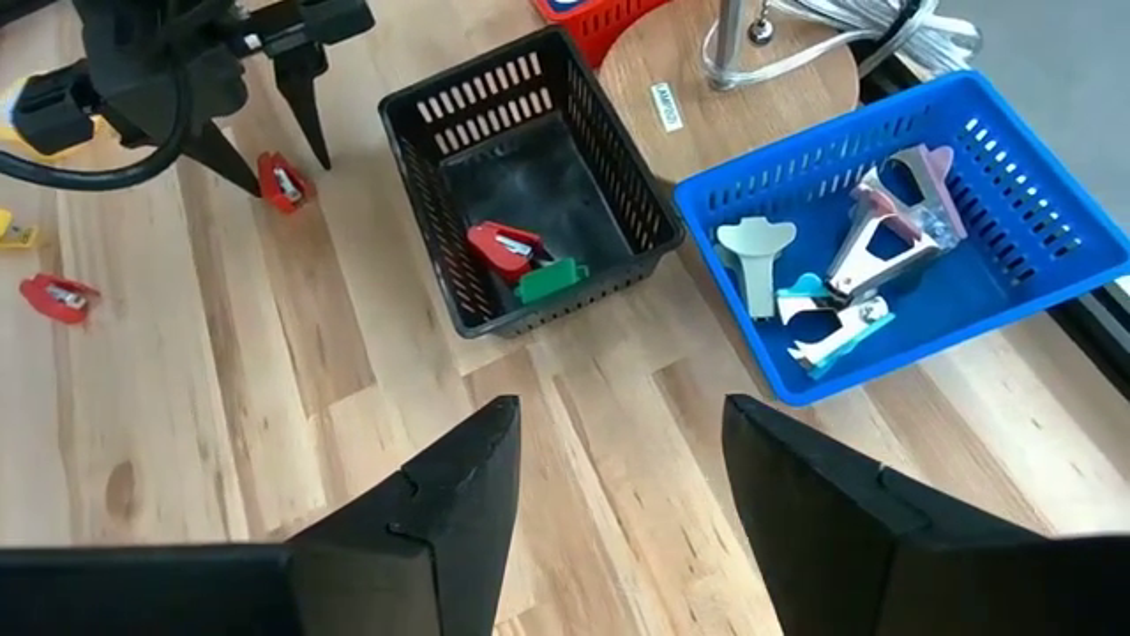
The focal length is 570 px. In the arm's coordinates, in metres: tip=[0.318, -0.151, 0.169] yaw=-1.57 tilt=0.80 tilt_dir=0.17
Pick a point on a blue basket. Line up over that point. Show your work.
Blue basket: pixel (1046, 248)
Spot straight below the gripper: (661, 511)
Error right in the image ≈ 0.177 m
Error up in the image ≈ 0.106 m
Image right, in the arm's axes = (cos(yaw), sin(yaw)) = (cos(-1.57), sin(-1.57)) = (0.001, -1.000)
Image up, in the arm's axes = (-sin(yaw), cos(yaw)) = (1.000, 0.001)
Move = error right × image right + error up × image up = 0.177 × (0.001, -1.000) + 0.106 × (1.000, 0.001) = (0.106, -0.177) m
Target = tip + move = (0.318, -0.151) + (0.106, -0.177) = (0.424, -0.328) m
Distance to move = √(0.106² + (-0.177)²) = 0.206 m
Lined up before moving (within 0.02 m)? 0.206 ≥ 0.02, so no
